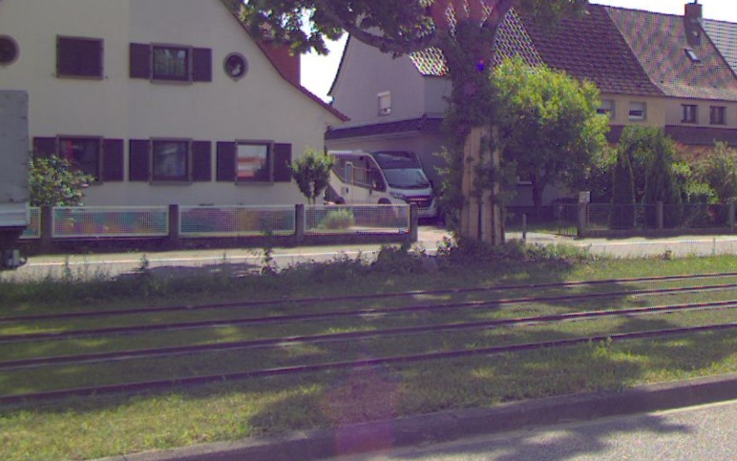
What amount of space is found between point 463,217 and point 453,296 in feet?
19.1

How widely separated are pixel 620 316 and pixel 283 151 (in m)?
20.9

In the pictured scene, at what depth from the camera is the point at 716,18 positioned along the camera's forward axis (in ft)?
163

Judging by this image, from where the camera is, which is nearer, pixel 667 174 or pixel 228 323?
pixel 228 323

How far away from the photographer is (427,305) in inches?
451

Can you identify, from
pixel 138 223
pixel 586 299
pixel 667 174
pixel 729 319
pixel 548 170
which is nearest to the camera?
pixel 729 319

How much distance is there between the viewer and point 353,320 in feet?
34.1

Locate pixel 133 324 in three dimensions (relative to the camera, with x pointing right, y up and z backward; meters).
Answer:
(-2.45, -0.95, -10.28)

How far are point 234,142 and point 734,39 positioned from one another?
104ft

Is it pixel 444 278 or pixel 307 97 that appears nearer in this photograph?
pixel 444 278

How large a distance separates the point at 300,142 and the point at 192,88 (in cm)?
381

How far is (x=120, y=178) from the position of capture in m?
28.4

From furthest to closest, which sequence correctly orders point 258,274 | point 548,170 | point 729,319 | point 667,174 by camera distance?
point 548,170 > point 667,174 > point 258,274 > point 729,319

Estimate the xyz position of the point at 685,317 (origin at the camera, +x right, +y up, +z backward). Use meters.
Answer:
(3.57, -0.94, -10.36)

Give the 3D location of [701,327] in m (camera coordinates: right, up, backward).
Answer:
(3.40, -0.96, -9.41)

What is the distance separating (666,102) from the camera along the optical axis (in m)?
43.0

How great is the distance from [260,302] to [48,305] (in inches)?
98.3

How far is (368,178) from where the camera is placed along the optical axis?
35158mm

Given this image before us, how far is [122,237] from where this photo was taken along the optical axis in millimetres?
22515

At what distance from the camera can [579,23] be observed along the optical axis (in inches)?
1744

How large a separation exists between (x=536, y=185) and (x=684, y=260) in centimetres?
1904

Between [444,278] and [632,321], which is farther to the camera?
[444,278]

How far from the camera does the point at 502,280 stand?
14.2m
